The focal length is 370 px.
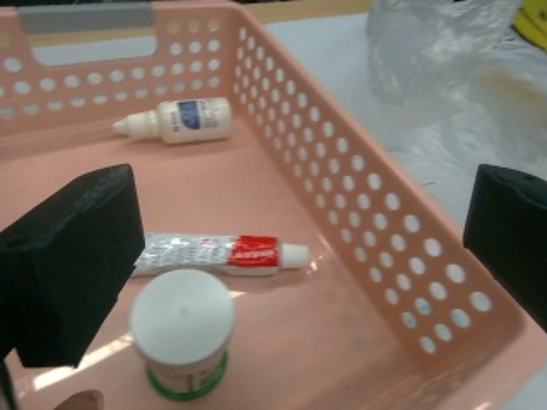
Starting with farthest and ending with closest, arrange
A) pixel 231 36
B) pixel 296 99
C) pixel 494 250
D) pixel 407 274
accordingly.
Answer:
pixel 231 36
pixel 296 99
pixel 407 274
pixel 494 250

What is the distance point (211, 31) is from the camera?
0.284 meters

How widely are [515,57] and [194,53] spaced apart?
428mm

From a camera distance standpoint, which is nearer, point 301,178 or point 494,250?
point 494,250

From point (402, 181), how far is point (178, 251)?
12.7cm

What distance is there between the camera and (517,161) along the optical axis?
328 mm

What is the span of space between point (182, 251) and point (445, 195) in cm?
20.8

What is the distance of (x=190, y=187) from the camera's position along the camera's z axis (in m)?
0.264

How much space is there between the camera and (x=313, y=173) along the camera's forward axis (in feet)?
0.791

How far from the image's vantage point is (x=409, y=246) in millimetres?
182

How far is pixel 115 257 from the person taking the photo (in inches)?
3.21

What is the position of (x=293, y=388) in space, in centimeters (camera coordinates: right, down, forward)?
(1.0, 9.3, 18.6)

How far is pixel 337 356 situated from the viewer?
199 millimetres

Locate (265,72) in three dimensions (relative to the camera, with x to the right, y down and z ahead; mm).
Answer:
(-5, -94, 264)

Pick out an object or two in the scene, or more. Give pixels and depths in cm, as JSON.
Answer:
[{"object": "red-and-white tube", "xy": [217, 253], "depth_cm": 21.3}, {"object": "little white dropper bottle", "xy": [176, 120], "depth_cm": 26.9}, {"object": "small white jar", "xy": [182, 335], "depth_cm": 14.3}]

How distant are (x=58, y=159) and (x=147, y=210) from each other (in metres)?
0.079

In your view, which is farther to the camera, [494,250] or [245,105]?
[245,105]

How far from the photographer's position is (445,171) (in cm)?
30.9
